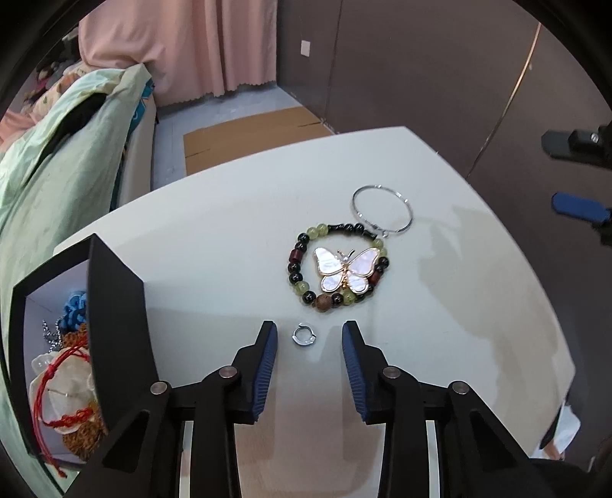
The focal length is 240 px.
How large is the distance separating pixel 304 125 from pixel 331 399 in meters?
1.171

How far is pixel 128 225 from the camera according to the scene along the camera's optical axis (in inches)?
6.14

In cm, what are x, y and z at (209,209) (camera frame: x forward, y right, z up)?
(16.6, -7.6, 4.4)

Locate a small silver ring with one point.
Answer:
(303, 335)

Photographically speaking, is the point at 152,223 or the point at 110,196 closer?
the point at 152,223

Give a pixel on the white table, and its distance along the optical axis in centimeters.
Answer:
(214,245), 15.2 centimeters

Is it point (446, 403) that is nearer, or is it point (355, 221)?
point (446, 403)

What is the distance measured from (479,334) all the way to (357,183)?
0.154 meters

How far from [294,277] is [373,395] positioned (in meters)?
0.085

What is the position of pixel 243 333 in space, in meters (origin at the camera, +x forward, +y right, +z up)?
(0.127, -0.036, -0.038)

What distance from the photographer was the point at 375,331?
0.431 ft

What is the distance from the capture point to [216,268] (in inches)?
5.68

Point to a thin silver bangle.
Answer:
(383, 209)

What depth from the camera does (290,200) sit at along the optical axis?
174mm

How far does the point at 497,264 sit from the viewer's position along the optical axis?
15.7 cm

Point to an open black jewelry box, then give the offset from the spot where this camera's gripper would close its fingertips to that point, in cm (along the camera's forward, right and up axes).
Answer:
[115, 307], offset (-4.1, -9.8, 1.4)

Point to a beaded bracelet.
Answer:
(295, 274)

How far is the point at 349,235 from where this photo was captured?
161 mm

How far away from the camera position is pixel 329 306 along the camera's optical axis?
13.4 centimetres

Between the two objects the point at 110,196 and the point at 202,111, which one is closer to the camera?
the point at 110,196

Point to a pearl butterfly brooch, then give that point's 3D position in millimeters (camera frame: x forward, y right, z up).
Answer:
(346,269), at (143, 24, -2)

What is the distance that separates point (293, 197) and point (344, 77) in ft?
2.996

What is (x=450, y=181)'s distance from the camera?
0.200 metres
